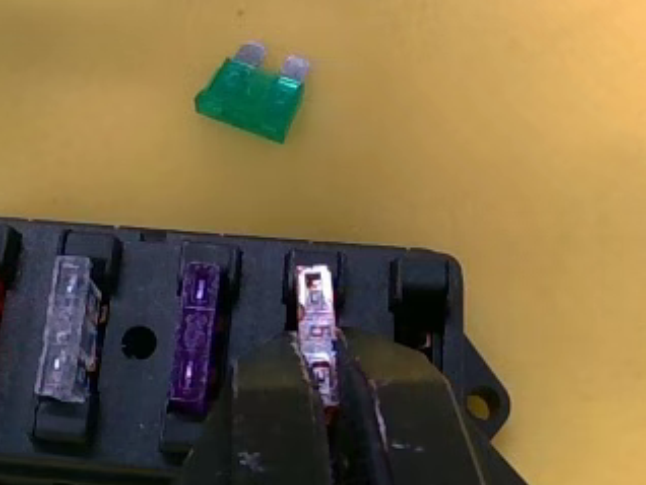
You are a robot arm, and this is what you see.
### Does the spot at pixel x=126, y=299 fall at a range of less than 200 millimetres from the camera?
Yes

### Next: the spot at pixel x=37, y=153 or the spot at pixel x=447, y=431, which is closer to the camera?
spot at pixel x=447, y=431

### The spot at pixel x=460, y=201 is it farther from camera than the spot at pixel x=358, y=414?
Yes

### What distance is the spot at pixel x=145, y=423 from the camera at (mm)?
106

### Quick one: depth of the spot at pixel x=405, y=317 (mm)?
121

### How far off is the spot at pixel x=37, y=153 from the spot at pixel x=126, y=299 (mm)?
47

